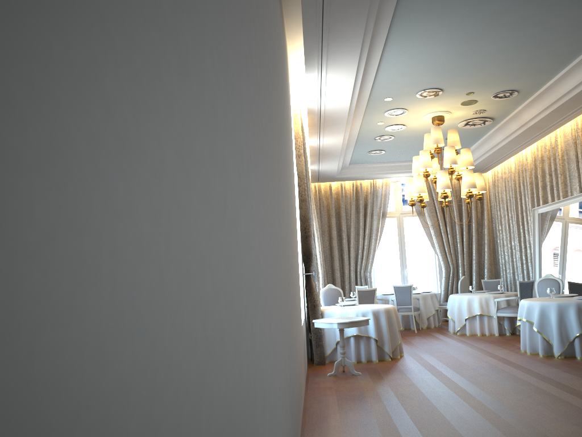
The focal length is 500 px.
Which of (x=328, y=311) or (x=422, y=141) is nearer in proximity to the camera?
(x=328, y=311)

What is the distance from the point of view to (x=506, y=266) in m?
13.3

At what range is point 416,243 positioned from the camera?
20961 mm

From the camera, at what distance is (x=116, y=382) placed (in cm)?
53

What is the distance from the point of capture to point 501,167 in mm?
13542

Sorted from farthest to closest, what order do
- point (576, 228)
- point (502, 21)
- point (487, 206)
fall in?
1. point (487, 206)
2. point (576, 228)
3. point (502, 21)

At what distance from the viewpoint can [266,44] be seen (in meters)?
2.94

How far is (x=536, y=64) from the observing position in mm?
7389

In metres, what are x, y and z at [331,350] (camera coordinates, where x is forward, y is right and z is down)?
(8.12, 0.65, 2.13)

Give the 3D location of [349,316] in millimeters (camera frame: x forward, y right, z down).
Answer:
(8061, 941, 1568)

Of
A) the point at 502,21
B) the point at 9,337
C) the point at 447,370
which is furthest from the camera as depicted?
the point at 447,370

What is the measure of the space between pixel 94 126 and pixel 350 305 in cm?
881

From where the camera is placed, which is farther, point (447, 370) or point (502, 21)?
point (447, 370)

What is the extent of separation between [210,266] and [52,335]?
625mm

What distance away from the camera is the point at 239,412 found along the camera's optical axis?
1.29m

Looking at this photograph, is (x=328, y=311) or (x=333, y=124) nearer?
(x=328, y=311)

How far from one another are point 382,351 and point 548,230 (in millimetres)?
4788

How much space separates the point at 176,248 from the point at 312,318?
24.8 ft

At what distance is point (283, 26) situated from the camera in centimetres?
560

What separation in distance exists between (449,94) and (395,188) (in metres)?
6.45

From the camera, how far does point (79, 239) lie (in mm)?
460

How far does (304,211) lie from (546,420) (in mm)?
4558

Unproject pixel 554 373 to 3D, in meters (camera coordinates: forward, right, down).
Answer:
(6.49, 3.39, 1.99)
